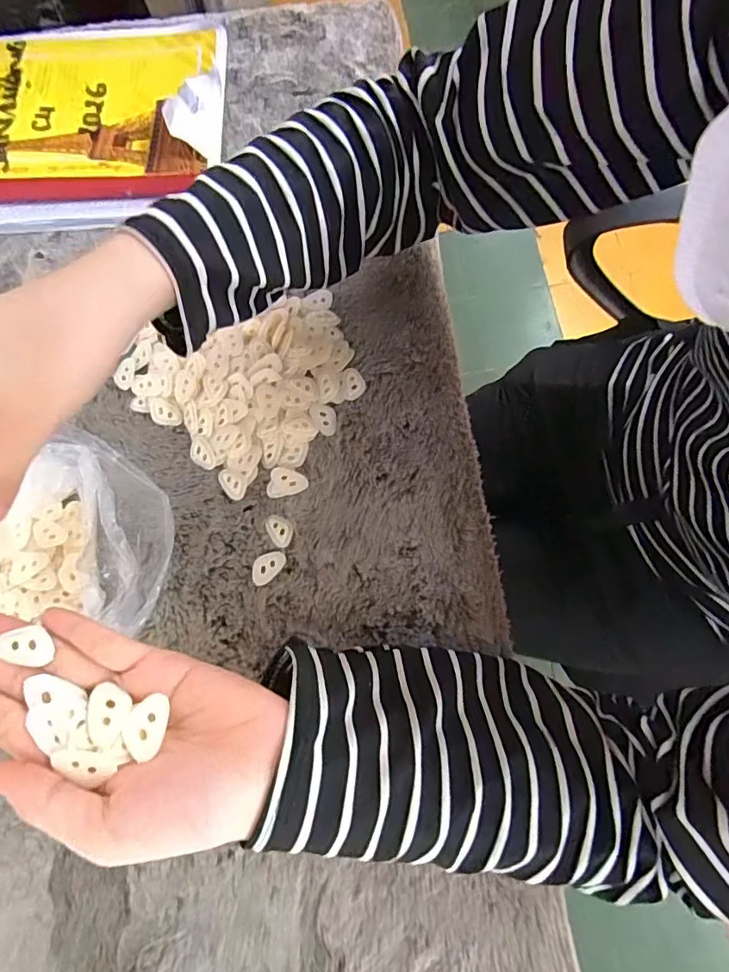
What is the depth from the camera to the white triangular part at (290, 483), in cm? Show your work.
Opposite edges: (267, 484), (309, 484)
Real size across the line of sight ≈ 2.9 cm
Size in pixels = 309 - 267 = 42 px
Focal length ≈ 520 px
Depth = focal length × real size / size in pixels = 520 × 2.9 / 42 = 35.9 cm
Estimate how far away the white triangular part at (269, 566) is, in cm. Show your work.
Opposite edges: (253, 582), (283, 552)
Real size across the line of sight ≈ 2.9 cm
Size in pixels = √((283 - 253)² + (582 - 552)²) = 42 px
Depth = focal length × real size / size in pixels = 520 × 2.9 / 42 = 35.9 cm
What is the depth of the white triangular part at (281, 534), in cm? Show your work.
Opposite edges: (279, 516), (279, 548)
Real size across the line of sight ≈ 2.2 cm
Size in pixels = 548 - 516 = 32 px
Depth = focal length × real size / size in pixels = 520 × 2.2 / 32 = 35.8 cm
